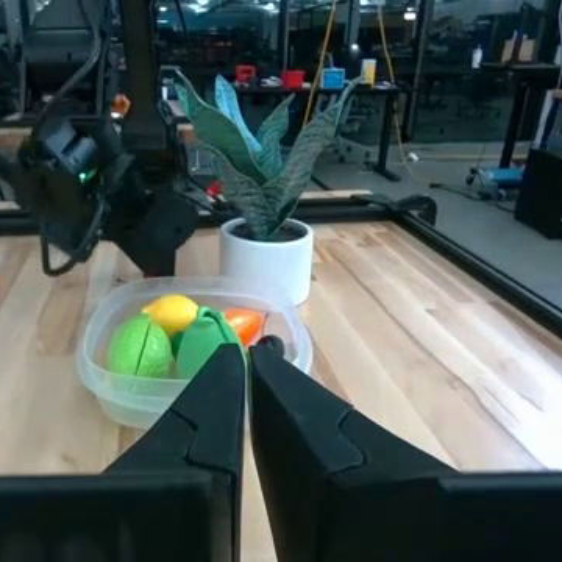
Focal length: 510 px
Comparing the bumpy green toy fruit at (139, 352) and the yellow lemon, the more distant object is the yellow lemon.
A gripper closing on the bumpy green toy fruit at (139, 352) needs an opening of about 45 millimetres.
